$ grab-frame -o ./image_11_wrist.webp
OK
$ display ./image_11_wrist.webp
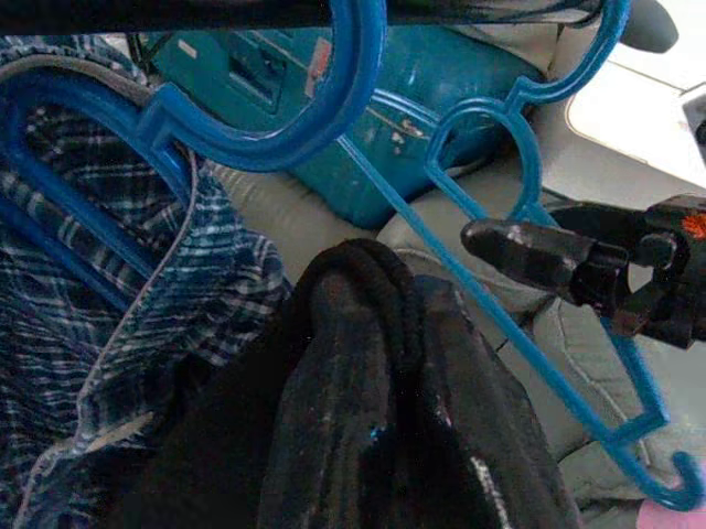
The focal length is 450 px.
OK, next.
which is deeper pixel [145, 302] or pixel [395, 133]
Pixel [395, 133].

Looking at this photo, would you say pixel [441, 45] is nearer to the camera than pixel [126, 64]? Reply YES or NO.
NO.

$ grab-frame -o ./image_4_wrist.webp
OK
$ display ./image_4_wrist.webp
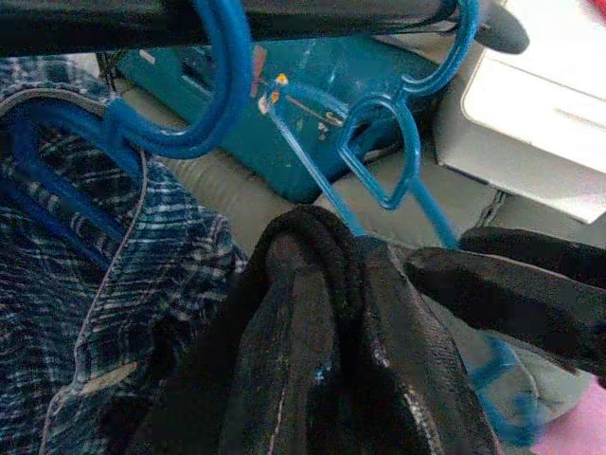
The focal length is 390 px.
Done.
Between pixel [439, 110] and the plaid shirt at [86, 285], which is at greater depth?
Pixel [439, 110].

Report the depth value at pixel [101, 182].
17.9 cm.

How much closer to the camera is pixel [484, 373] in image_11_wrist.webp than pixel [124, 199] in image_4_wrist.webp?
11.3 cm.

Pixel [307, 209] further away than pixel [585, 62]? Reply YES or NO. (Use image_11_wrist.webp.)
YES.

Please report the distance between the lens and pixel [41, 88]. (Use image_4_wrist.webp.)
14.4 cm.

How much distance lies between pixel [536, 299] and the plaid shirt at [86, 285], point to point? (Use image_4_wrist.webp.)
22.1 cm.

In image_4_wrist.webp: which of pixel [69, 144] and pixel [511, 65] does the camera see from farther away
Pixel [511, 65].

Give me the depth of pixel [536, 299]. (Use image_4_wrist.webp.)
13.8 cm.

